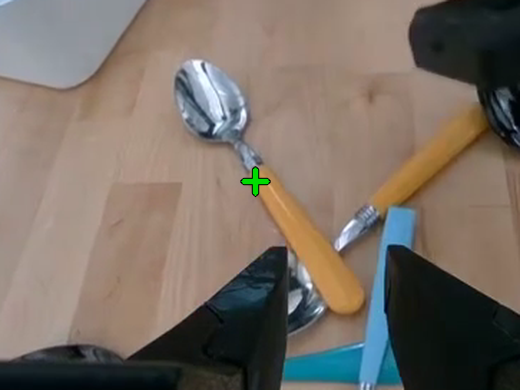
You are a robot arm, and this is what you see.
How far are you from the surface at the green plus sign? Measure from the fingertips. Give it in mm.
Distance is 158 mm.
